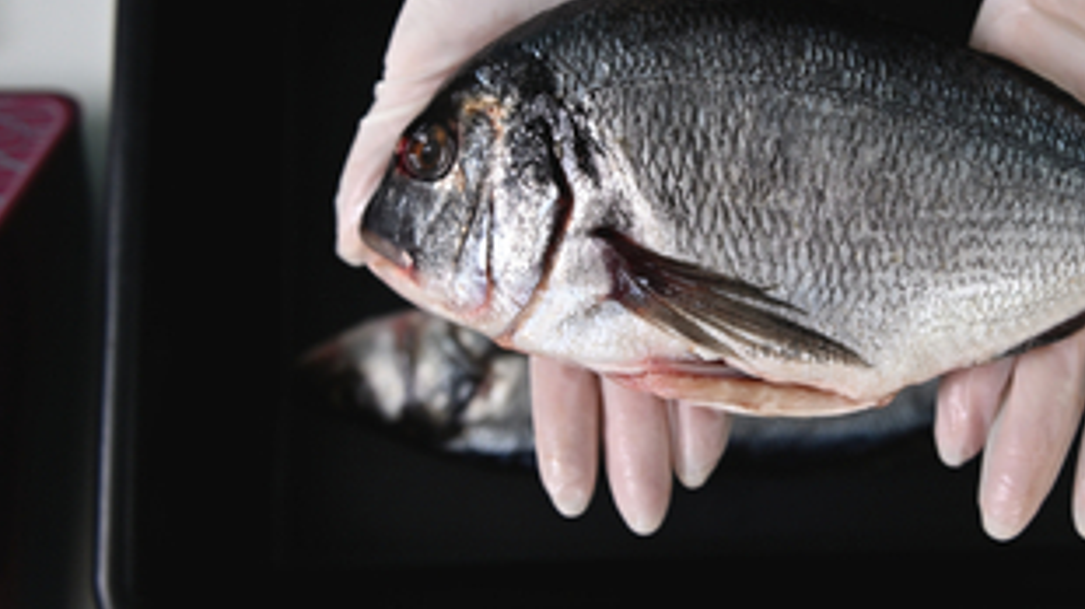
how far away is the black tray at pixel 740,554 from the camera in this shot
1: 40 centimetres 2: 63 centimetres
1
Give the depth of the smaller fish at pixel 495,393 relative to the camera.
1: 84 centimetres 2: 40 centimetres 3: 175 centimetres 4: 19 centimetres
2
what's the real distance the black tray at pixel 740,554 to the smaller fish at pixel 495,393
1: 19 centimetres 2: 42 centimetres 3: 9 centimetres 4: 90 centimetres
3
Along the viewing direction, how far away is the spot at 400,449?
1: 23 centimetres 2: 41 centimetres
2
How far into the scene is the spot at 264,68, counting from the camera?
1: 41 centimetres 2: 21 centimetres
1
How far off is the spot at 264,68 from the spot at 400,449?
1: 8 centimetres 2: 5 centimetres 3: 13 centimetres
3
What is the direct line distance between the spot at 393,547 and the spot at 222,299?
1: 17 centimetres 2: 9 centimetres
2
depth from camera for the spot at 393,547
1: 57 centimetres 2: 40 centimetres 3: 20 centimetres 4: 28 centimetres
2
